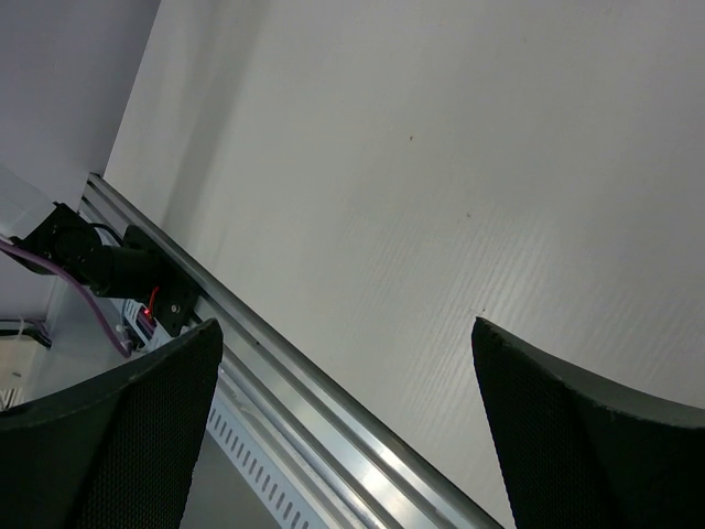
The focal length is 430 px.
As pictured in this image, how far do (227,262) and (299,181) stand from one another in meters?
0.127

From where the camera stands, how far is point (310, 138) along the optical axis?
411 mm

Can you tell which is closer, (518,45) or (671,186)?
(671,186)

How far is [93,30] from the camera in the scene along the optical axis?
2.138 feet

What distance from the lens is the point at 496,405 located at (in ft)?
0.407

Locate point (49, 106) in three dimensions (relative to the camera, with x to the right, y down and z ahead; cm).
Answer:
(-46.5, -24.6, 65.7)

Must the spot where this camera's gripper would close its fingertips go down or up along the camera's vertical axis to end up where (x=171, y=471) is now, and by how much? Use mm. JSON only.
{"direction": "down", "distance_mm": 30}

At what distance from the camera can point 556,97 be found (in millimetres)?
275

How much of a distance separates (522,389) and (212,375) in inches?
3.59

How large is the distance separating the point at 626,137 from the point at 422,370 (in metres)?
0.196

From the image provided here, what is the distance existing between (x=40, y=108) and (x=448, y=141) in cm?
65.7

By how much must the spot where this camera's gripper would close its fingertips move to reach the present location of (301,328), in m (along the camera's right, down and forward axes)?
(-0.043, 0.036, 0.241)

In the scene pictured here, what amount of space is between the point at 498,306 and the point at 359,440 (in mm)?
152

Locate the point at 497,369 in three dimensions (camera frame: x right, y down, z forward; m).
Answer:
(0.042, 0.030, 0.123)

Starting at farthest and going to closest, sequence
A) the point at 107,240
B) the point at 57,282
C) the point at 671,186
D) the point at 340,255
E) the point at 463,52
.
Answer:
1. the point at 57,282
2. the point at 107,240
3. the point at 340,255
4. the point at 463,52
5. the point at 671,186

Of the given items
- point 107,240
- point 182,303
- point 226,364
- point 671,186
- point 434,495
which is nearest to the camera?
point 671,186

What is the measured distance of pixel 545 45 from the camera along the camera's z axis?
0.283 meters

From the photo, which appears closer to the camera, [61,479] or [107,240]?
[61,479]

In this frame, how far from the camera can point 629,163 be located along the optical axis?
0.246 metres

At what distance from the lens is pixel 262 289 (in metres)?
0.428

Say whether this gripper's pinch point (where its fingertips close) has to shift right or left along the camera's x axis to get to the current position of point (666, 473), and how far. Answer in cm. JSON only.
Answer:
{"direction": "right", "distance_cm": 4.5}

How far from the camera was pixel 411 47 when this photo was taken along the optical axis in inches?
13.80

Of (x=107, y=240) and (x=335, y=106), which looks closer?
(x=335, y=106)

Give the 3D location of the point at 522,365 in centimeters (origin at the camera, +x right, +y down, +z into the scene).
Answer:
(4.2, 2.4, 10.5)

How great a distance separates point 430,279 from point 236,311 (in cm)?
22.5

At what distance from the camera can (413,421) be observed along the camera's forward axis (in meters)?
0.311

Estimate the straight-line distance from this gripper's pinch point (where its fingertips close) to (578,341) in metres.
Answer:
0.172
